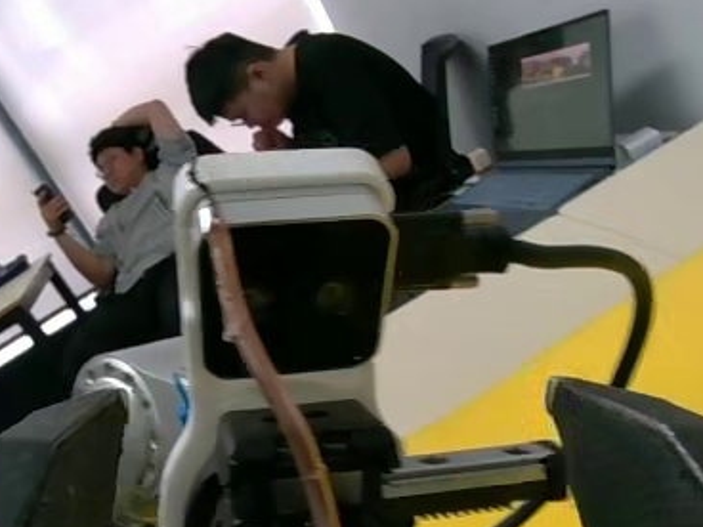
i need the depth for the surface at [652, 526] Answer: approx. 7.9 cm
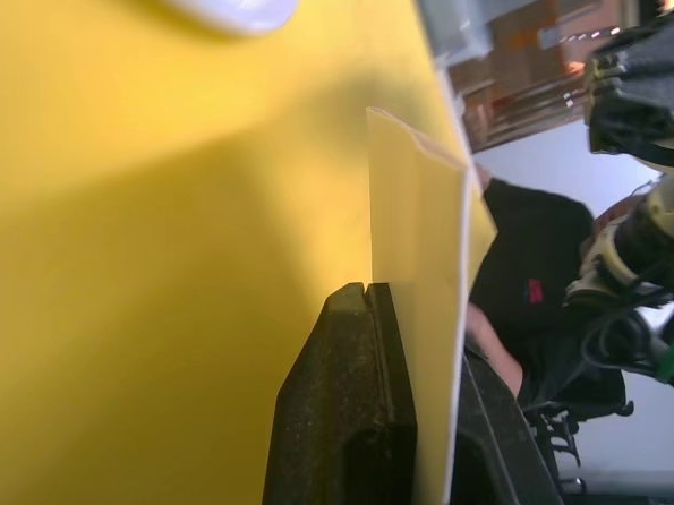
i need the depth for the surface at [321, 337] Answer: approx. 7.2 cm
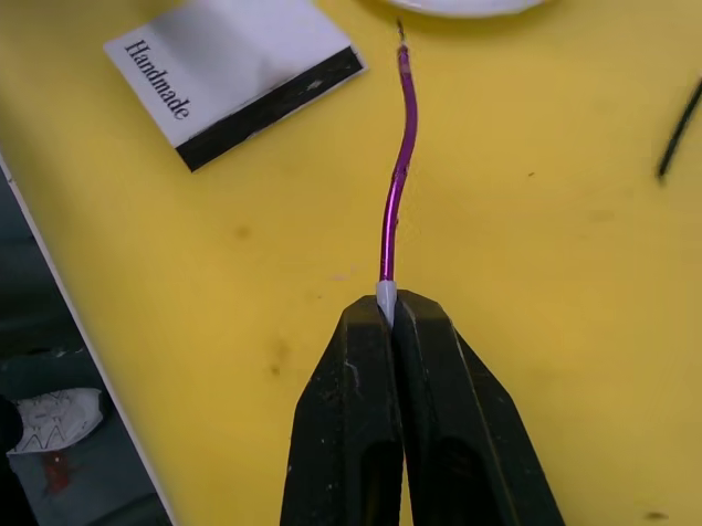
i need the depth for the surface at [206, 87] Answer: approx. 17.0 cm
